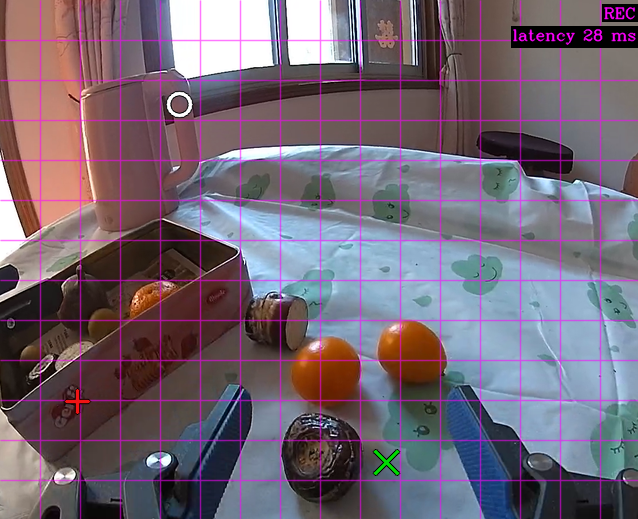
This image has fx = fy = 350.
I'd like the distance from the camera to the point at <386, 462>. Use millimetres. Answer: Close to 141 millimetres.
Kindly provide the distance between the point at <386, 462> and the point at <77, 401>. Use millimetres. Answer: approx 174 millimetres
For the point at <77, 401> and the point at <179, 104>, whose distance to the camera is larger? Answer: The point at <179, 104> is more distant.
